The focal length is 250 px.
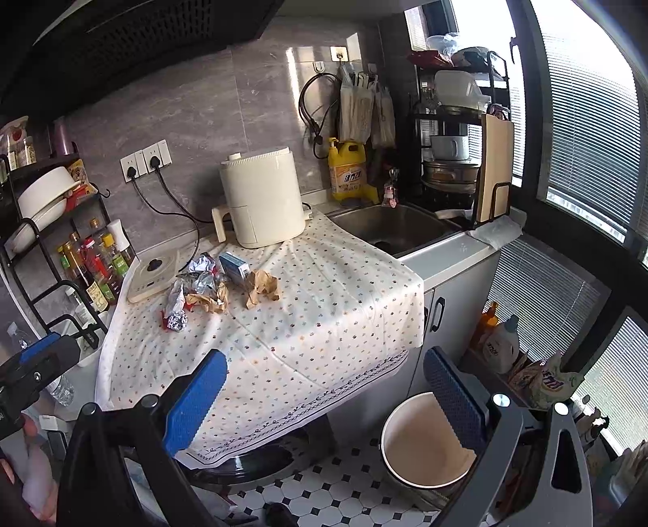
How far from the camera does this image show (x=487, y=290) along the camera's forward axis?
712mm

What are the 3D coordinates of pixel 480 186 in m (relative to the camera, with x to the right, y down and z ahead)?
(0.408, -0.238, 0.521)

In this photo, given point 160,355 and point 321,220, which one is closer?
point 160,355

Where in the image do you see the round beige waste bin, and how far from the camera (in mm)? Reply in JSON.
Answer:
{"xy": [421, 442], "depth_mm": 564}

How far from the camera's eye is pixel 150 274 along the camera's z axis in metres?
0.615

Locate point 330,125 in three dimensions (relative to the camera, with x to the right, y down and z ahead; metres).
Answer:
(0.026, -0.555, 0.788)

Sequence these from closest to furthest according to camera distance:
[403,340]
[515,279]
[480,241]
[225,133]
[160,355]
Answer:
[160,355] < [403,340] < [480,241] < [225,133] < [515,279]

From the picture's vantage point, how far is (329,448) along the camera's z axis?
0.868 meters

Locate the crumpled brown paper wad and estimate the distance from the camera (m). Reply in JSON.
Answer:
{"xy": [261, 289], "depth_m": 0.491}

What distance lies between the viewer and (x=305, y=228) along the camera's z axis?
732 mm

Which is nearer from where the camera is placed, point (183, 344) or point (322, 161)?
point (183, 344)

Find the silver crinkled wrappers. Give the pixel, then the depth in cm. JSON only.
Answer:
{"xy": [201, 280], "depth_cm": 48.1}

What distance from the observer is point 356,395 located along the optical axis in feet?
1.989

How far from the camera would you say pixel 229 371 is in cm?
37.4

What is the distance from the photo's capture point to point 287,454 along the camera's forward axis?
66.8 centimetres

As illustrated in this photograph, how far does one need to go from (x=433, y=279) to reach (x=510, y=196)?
0.447m

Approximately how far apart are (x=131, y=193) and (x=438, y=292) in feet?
3.191

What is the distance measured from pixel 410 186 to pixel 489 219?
0.352 meters

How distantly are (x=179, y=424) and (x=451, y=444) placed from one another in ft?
2.428

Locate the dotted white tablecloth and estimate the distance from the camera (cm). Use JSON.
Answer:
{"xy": [308, 324], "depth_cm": 42.7}

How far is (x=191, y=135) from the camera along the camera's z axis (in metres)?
0.621
